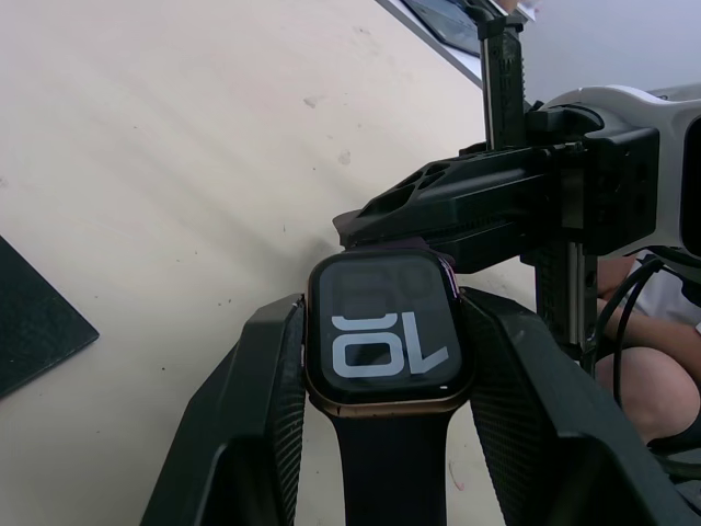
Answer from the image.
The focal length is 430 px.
Prompt: camera to the spot at pixel (492, 351) distance pls
Tell me briefly.
Response: 0.076 m, roughly.

Prompt: Now find how far the watch at (381, 344) is from the spot at pixel (265, 277). Tell me briefly.
Response: Looks like 0.129 m.

Prompt: Identify the one closer to the camera: the watch at (381, 344) or the spot at pixel (265, 277). Tell me briefly.
Response: That would be the watch at (381, 344).

Prompt: What's the range from the camera to the spot at pixel (405, 296)? Tell me briefly.
Response: 0.095 m or so.

Prompt: Which would the camera see as farther away: the spot at pixel (299, 186) or the spot at pixel (628, 223)? Tell me briefly.
Response: I'd go with the spot at pixel (299, 186).

Prompt: In terms of depth, which comes first from the camera: the spot at pixel (685, 182) or the spot at pixel (342, 36)? Tell me briefly.
Response: The spot at pixel (685, 182) is the nearer one.

